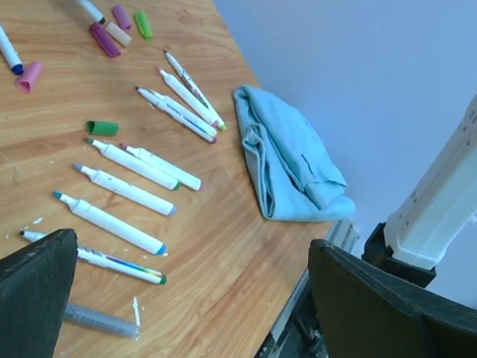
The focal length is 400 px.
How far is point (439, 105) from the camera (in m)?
0.693
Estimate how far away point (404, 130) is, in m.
0.731
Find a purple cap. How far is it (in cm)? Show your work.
Location: (97, 28)
Edge pixels: (92, 23), (116, 56)
Size in the image = sqrt((116 - 92)^2 + (56 - 23)^2) = 41 px
Real size ≈ 4.2 cm
Distance from the camera = focal length * real size / size in the image = 400 * 4.2 / 41 = 41.0 cm
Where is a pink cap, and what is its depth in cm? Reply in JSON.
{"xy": [26, 81], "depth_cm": 31.9}
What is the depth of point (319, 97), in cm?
78.5
